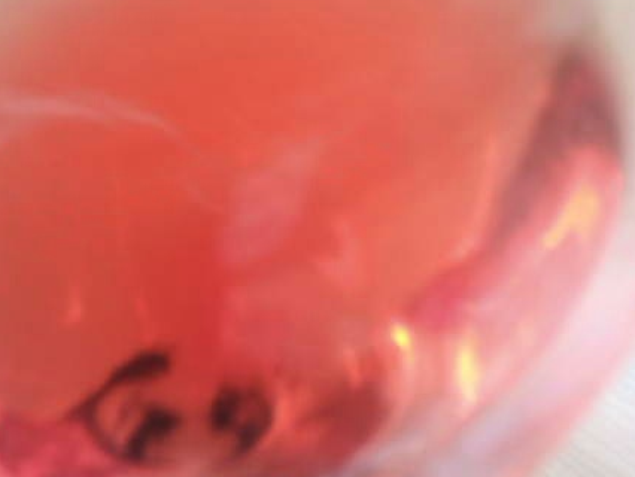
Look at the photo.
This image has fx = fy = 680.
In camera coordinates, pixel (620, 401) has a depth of 0.24 meters.
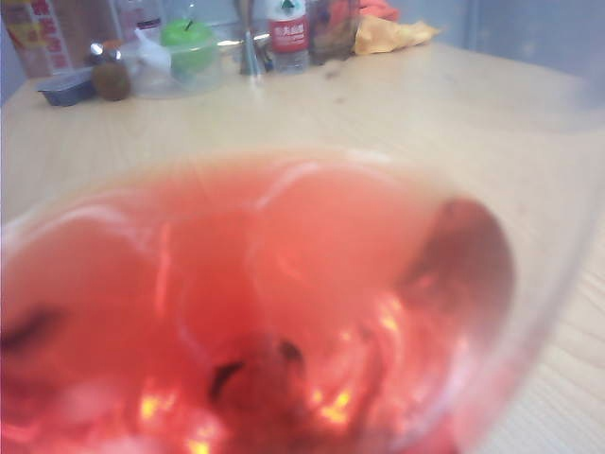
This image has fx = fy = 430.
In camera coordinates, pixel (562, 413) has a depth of 0.18 meters.
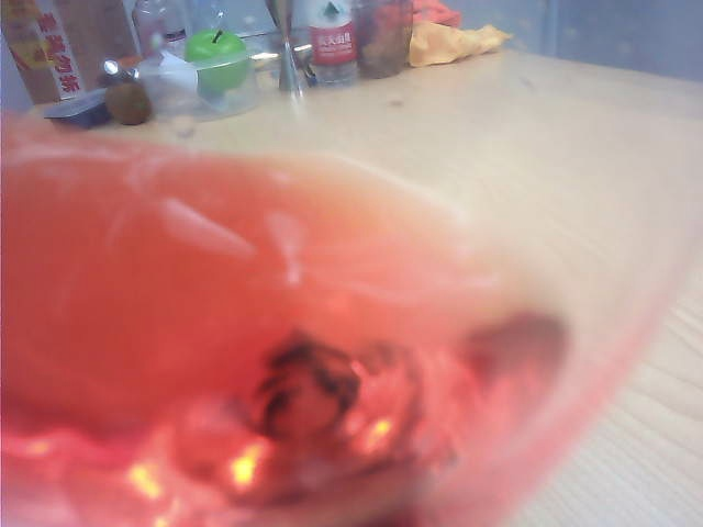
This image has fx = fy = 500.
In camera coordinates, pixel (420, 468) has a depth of 0.19 meters.
